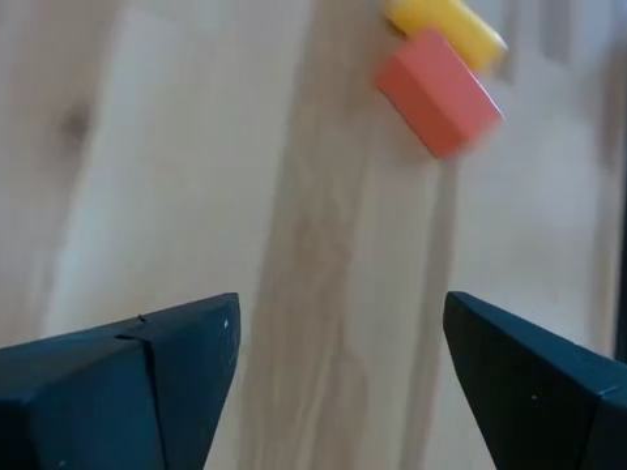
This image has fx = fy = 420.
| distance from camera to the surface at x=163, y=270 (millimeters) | 192 |
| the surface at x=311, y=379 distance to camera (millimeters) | 208 |
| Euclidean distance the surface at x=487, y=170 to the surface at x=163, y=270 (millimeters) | 191 |
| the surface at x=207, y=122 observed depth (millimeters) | 205 |
